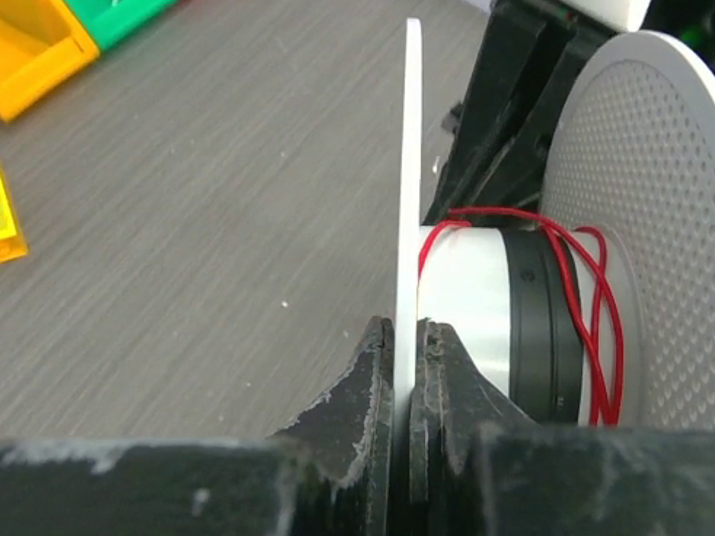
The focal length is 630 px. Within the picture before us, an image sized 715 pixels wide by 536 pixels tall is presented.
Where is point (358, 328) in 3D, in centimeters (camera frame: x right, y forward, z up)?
(0.3, 58.2, -5.5)

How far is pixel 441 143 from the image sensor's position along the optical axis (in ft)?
2.311

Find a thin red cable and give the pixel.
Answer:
(587,306)

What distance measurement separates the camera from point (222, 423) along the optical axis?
52.6 cm

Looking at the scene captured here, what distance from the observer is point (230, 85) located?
70.6 cm

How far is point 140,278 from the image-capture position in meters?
0.580

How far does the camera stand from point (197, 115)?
67.8 centimetres

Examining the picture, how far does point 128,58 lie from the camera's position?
0.705 meters

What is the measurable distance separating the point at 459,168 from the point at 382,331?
0.540 feet

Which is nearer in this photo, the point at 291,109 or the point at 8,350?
the point at 8,350

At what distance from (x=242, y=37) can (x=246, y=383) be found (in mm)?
421

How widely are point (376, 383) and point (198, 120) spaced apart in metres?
0.623

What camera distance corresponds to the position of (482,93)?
26.9 centimetres

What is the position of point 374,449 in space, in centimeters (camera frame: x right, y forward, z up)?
(0.2, 8.2, -2.3)

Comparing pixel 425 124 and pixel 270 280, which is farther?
pixel 425 124

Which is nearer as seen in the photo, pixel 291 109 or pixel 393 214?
pixel 393 214

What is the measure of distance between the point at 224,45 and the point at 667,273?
27.01 inches

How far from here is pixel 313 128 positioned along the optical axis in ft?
2.265
